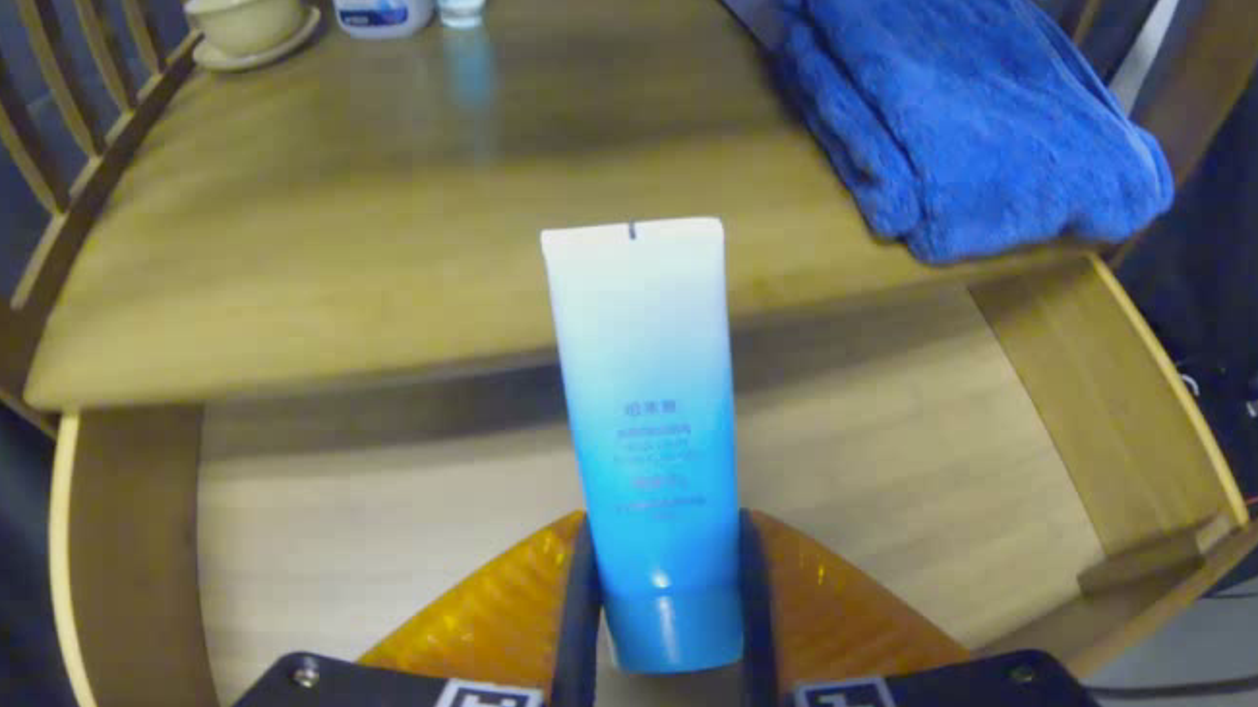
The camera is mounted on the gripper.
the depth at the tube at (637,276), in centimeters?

12.4 centimeters

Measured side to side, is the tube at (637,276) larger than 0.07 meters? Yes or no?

no

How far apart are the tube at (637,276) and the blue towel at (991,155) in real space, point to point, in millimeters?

185 millimeters

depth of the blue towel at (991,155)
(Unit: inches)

9.2 inches

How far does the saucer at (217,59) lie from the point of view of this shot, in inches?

12.4 inches

